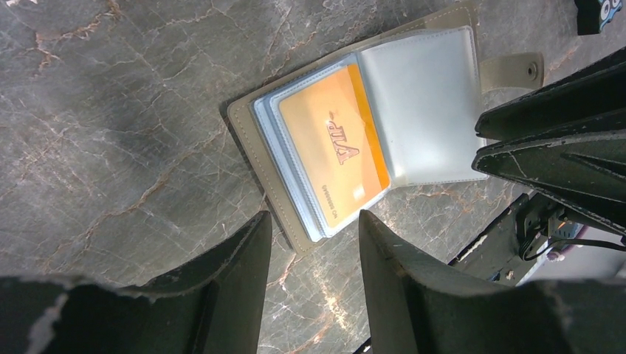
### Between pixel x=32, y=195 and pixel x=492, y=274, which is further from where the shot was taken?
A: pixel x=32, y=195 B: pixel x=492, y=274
B

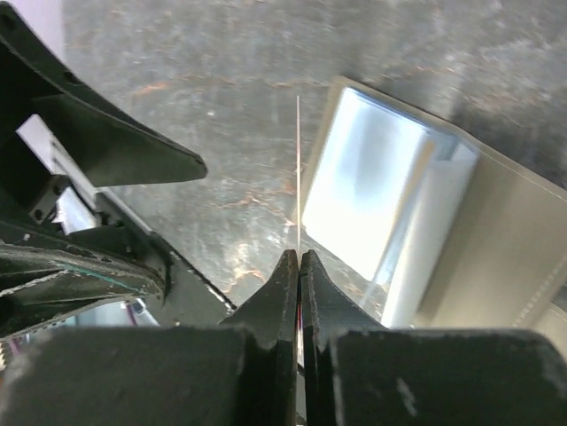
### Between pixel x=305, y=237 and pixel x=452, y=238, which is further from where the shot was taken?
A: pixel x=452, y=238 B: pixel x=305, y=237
B

